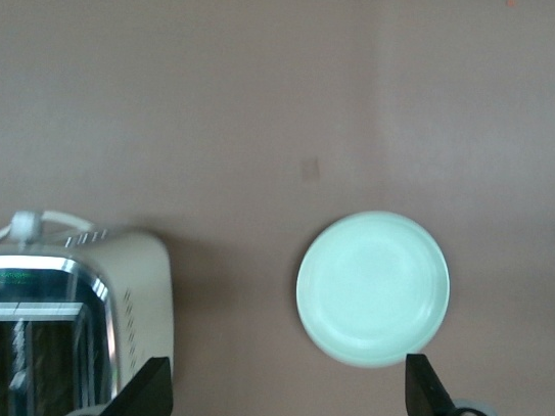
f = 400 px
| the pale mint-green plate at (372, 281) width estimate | 0.200m |
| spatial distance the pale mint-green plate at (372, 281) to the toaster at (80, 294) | 0.336m |
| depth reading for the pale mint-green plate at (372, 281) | 0.525m |
